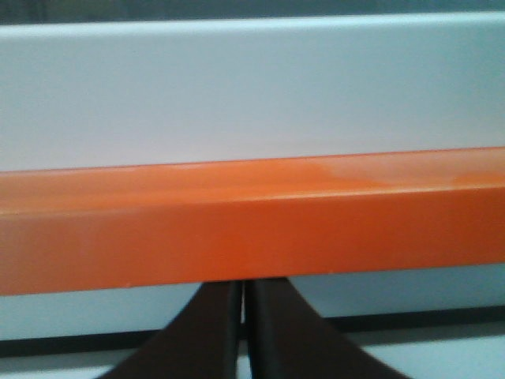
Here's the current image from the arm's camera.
Question: sideways + vertical offset from gripper axis to the orange bar at [140, 225]
I need it in inches.
Answer: Move 1.0 inches to the left and 1.1 inches up to align with the orange bar at [140, 225].

